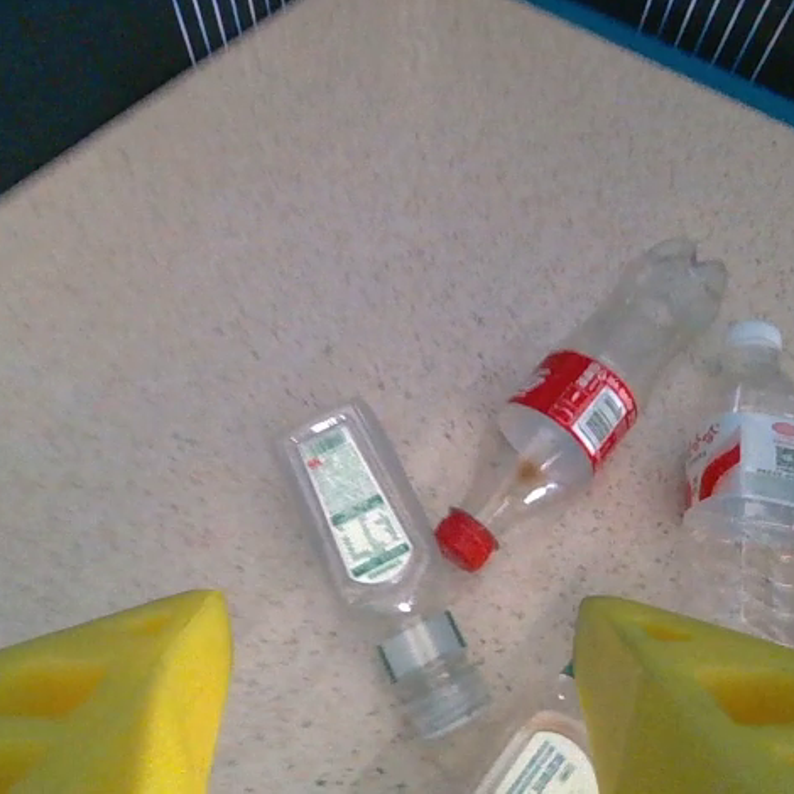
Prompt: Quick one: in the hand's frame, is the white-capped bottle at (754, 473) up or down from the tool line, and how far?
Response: down 11 cm

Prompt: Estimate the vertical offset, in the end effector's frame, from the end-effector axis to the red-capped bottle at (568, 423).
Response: down 10 cm

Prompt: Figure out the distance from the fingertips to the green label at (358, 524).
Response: 22 cm

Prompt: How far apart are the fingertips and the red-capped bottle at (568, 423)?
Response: 26 cm

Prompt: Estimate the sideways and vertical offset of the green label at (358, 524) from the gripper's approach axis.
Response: left 2 cm and down 13 cm

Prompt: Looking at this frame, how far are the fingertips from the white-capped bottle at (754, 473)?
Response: 29 cm

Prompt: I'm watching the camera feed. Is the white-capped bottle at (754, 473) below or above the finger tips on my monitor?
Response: above

